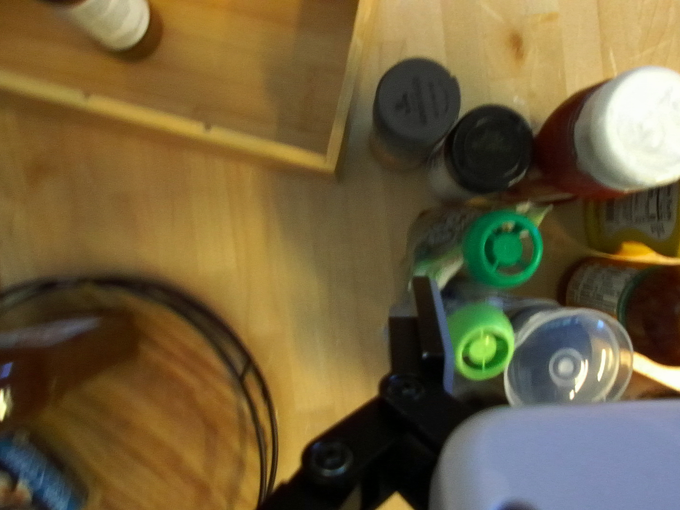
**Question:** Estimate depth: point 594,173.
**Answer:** Approx. 22.4 cm

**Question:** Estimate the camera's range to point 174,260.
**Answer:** Approx. 36.6 cm

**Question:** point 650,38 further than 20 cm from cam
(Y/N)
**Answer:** Y

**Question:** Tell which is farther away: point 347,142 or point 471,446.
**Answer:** Point 347,142

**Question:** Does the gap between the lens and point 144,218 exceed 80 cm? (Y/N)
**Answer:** N

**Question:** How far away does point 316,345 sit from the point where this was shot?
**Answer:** Approx. 36.5 cm

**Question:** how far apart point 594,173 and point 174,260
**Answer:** Approx. 27.9 cm

